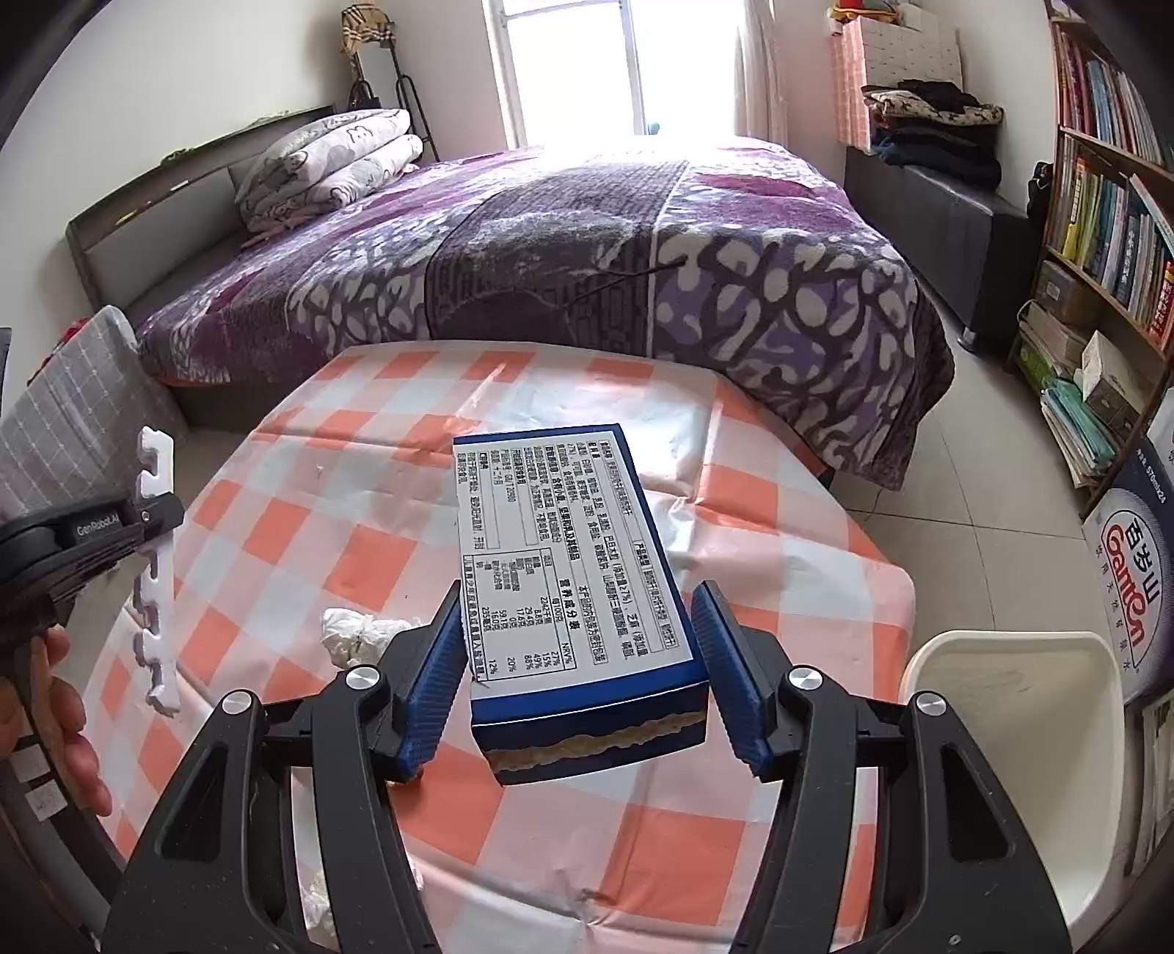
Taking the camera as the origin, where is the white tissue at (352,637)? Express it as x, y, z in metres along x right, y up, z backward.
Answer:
(-0.122, -0.082, -0.202)
